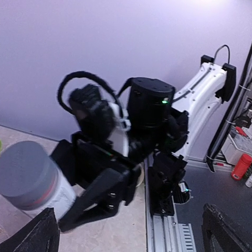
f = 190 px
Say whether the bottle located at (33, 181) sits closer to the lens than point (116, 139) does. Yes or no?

yes

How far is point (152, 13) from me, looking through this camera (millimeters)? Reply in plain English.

The range from the camera to point (152, 13) is 507 millimeters.

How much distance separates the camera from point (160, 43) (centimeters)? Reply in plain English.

From the lens, point (160, 43) is about 55.3 centimeters away.

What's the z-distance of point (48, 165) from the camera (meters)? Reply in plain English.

From where the picture was taken, point (48, 165) is about 0.120 meters away.

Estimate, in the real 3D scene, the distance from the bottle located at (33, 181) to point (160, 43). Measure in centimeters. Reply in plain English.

Straight-line distance, the bottle located at (33, 181) to point (160, 43): 56.3 centimeters.

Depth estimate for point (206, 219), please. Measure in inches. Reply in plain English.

The z-distance from the camera to point (206, 219) is 3.4 inches.

